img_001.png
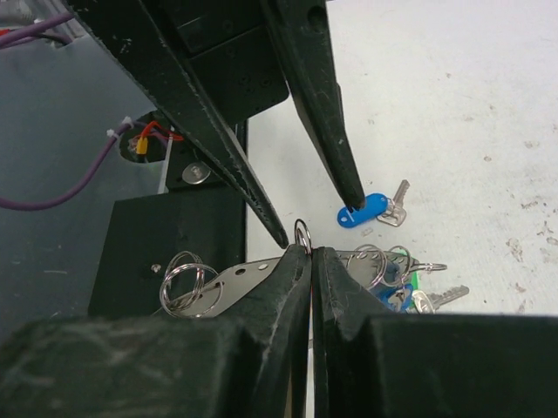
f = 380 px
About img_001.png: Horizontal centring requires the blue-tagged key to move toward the left.
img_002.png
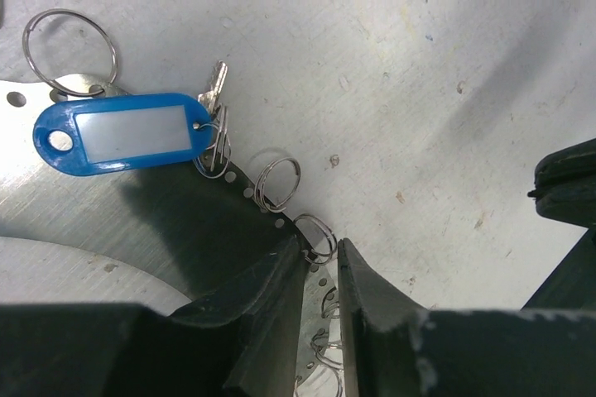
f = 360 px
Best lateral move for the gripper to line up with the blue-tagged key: left.
